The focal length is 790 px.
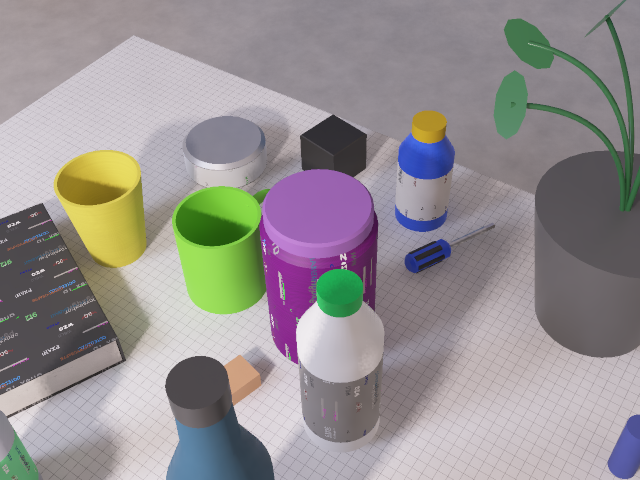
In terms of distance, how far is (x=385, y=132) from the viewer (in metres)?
1.904

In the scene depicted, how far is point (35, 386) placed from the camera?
0.629m

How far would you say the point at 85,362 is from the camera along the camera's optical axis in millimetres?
643

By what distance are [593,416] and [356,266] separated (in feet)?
0.745

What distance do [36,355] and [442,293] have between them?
0.347 meters

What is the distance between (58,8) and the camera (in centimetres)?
233.7

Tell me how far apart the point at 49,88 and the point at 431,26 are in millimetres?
1047

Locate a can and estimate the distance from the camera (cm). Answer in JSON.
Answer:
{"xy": [225, 152], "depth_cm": 79.5}

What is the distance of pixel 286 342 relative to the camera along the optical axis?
2.098ft

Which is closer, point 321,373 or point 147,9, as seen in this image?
point 321,373

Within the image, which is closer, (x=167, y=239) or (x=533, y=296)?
(x=533, y=296)

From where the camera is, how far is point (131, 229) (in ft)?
2.329

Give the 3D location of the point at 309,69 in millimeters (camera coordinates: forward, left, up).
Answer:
(2092, 28, 449)

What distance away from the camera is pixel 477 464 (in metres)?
0.594

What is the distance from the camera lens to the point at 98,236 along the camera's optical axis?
2.294 ft

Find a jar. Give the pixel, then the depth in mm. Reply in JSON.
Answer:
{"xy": [313, 244], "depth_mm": 548}

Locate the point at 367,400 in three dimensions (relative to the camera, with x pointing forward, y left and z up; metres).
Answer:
(0.562, -0.034, -0.114)

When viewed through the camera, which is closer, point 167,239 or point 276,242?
point 276,242

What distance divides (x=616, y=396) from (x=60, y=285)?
470 millimetres
